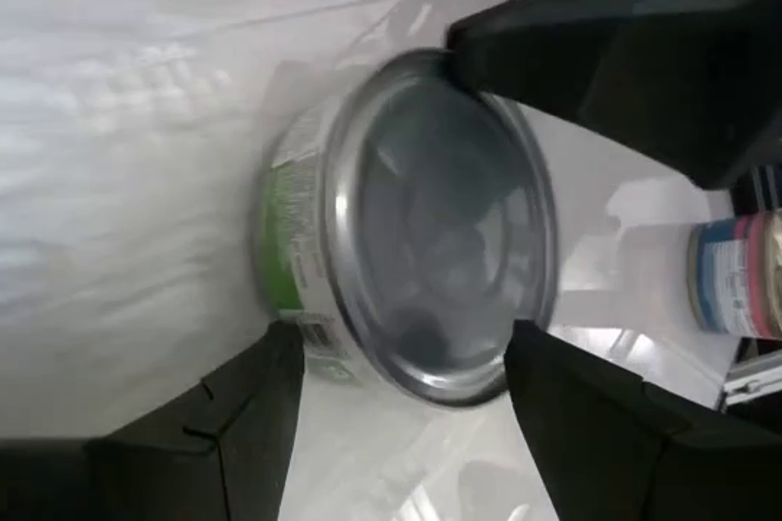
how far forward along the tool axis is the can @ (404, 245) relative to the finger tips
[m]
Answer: 0.009 meters
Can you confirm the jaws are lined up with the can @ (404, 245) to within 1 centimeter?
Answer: no
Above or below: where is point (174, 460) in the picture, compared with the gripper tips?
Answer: below
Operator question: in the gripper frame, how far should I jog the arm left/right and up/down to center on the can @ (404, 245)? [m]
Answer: 0.001 meters to the right, 0.022 meters up
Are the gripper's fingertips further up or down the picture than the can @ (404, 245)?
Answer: down
